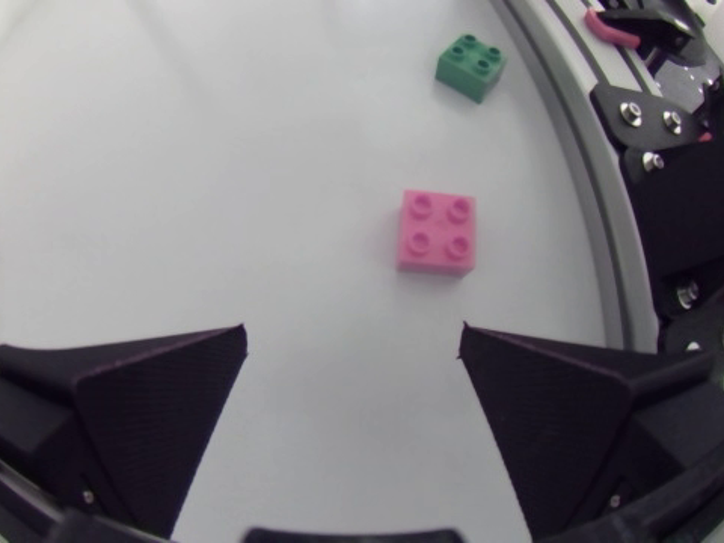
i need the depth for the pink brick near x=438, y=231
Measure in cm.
Around 13.5 cm.
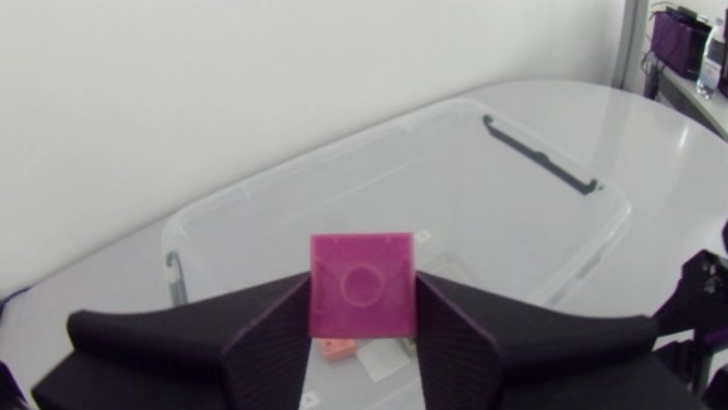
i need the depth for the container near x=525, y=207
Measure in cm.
Around 28.3 cm.
